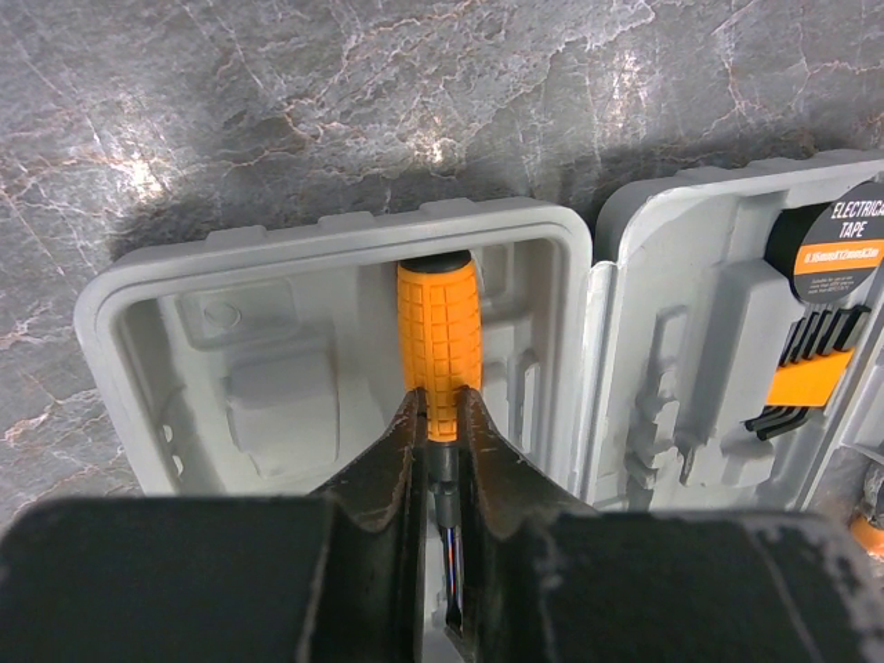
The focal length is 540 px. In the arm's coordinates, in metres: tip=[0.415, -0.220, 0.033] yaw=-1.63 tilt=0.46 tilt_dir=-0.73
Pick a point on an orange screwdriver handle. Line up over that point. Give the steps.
Orange screwdriver handle: at (438, 325)
Going straight down, the gripper lands at: (420, 359)
Error right in the picture ~ 0.000 m
Error up in the picture ~ 0.025 m
Picture right, in the arm's axes = (cos(yaw), sin(yaw)) = (cos(-1.63), sin(-1.63)) = (-0.059, -0.998)
Picture up, in the arm's axes = (-sin(yaw), cos(yaw)) = (0.998, -0.059)
Move = error right * picture right + error up * picture up = 0.000 * (-0.059, -0.998) + 0.025 * (0.998, -0.059) = (0.025, -0.001) m
New position = tip + move = (0.415, -0.220) + (0.025, -0.001) = (0.440, -0.221) m
Distance to move = sqrt(0.025**2 + (-0.001)**2) = 0.025 m
Already lined up (within 0.02 m)? 0.025 >= 0.02, so no
